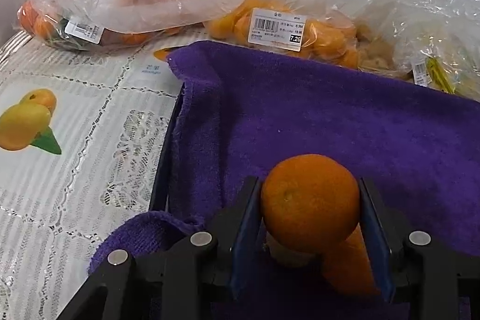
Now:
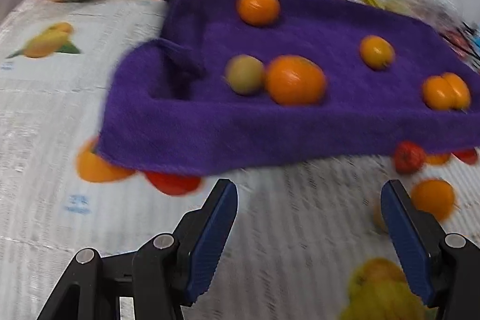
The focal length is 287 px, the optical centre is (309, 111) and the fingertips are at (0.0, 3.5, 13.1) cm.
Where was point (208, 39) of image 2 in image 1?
[235, 153]
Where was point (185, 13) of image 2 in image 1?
[202, 120]
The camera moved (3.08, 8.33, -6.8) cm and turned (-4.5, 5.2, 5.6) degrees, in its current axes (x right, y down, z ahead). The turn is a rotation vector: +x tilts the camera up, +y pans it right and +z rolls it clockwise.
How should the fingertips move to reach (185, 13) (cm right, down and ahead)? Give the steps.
Same point in image 1: (202, 120)
Lens distortion: too large to triangulate
Depth ≈ 22.2 cm
Right of the camera ≈ -10.7 cm
Down from the camera ≈ -8.5 cm
Offset = (right, down, depth) - fingertips = (-10.7, -8.5, 22.2) - (0.0, 3.5, 13.1) = (-10.7, -12.0, 9.1) cm
Would the fingertips close on that exact spot? no
